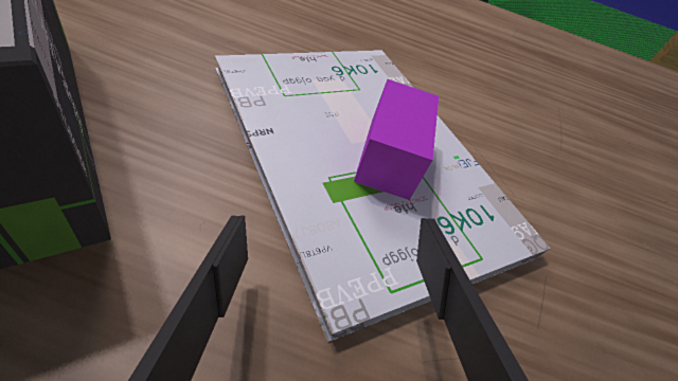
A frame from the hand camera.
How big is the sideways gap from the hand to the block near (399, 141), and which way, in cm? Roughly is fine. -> 3 cm to the right
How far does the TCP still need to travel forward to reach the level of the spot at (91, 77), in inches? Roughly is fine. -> Approx. 4 in
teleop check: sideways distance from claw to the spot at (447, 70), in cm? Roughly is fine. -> 9 cm to the right
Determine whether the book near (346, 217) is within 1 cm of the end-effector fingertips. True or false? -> False
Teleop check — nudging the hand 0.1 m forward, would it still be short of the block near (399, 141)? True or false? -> False
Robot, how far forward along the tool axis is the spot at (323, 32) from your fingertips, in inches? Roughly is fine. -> Approx. 8 in
